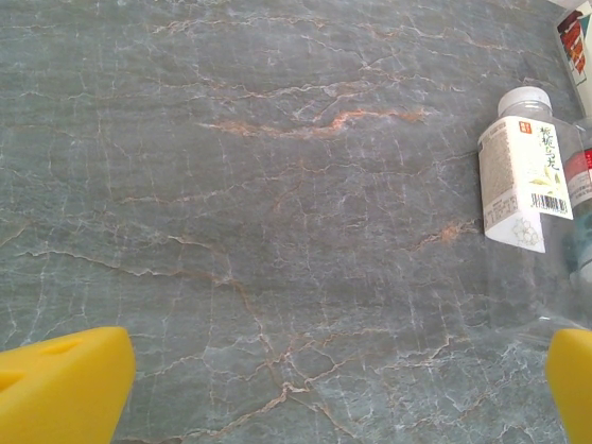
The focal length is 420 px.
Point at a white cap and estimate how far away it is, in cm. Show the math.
Location: (526, 92)
Edges: (498, 103), (547, 95)
Size in the image = √((547 - 498)² + (103 - 95)²) = 50 px
True size ≈ 3.7 cm
Depth = focal length × true size / size in the image = 420 × 3.7 / 50 = 31.1 cm
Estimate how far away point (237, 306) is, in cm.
22.8
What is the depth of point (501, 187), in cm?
28.9
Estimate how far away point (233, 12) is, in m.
0.322
